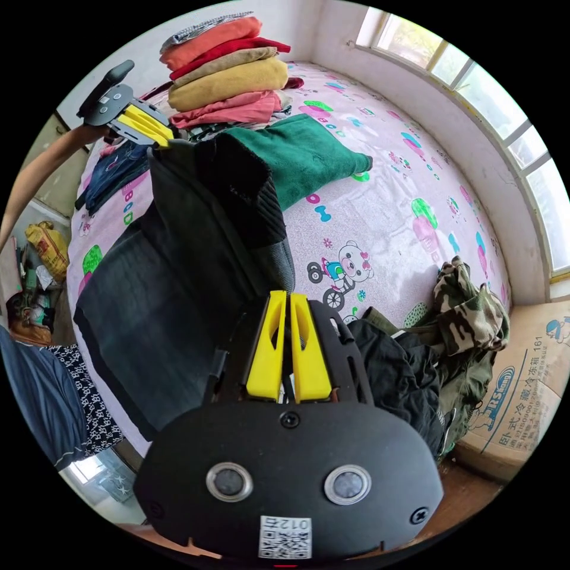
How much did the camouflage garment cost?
Can't tell from the photo.
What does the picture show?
A gripper with yellow fingers is in front of a bed with dark clothing and a stack of folded clothes on it, while another similar gripper is held at the left.
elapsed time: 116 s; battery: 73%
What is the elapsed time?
The elapsed time is 116 s.
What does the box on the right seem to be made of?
Cardboard.
Next: point <379, 384> or point <386, 291>, which is closer to the camera?
point <379, 384>
